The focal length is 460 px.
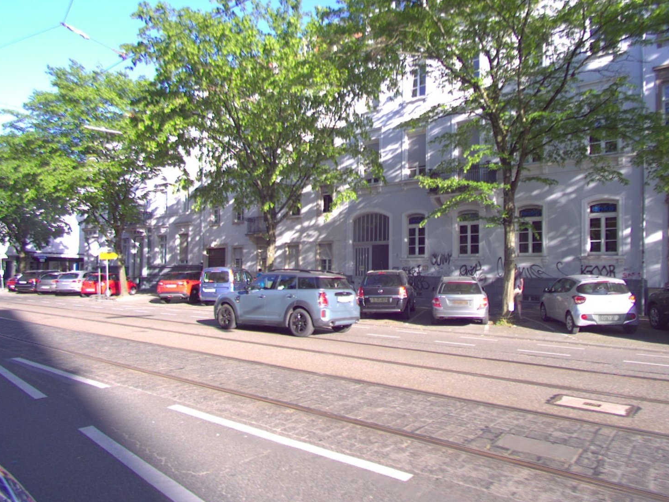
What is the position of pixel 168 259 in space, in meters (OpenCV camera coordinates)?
(-12.19, 0.64, 34.98)

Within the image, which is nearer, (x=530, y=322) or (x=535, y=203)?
(x=530, y=322)

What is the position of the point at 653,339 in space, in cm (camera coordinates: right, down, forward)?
(779, 211, 1060)

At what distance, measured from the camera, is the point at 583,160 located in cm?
1652

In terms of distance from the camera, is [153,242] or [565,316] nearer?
[565,316]

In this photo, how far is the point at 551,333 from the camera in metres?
12.0

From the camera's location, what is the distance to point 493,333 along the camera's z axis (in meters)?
12.3

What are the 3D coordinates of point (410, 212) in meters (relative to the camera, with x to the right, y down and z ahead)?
(3.62, -1.79, 21.46)

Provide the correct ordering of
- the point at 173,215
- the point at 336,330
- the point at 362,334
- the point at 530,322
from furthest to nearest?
the point at 173,215
the point at 530,322
the point at 362,334
the point at 336,330

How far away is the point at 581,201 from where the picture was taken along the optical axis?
54.5 ft

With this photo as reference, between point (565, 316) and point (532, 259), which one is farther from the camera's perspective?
point (532, 259)

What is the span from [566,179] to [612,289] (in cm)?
696

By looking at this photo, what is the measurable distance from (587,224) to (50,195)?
28.3 metres

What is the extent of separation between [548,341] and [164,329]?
10280 mm

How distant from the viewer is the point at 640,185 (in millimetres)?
15379

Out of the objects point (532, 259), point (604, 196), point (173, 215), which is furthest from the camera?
point (173, 215)

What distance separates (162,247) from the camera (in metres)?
35.8

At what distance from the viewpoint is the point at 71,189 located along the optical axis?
81.3 feet

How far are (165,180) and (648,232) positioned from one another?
31.6m

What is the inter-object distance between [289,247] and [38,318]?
12.9m

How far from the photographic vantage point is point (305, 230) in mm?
25929

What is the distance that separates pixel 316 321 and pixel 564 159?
1244cm

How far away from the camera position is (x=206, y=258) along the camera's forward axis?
3216cm
